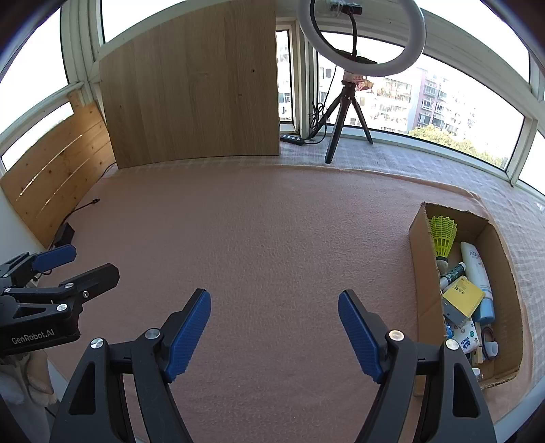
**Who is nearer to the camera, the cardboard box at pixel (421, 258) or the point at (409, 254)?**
The cardboard box at pixel (421, 258) is nearer the lens.

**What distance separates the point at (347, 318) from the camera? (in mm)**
Its depth is about 95 mm.

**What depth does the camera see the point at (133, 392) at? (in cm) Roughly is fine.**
About 17 cm from the camera.

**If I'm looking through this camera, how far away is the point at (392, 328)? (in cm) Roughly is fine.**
About 21 cm.

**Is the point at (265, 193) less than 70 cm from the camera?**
Yes

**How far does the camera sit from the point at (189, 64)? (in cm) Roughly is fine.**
Around 34 cm.

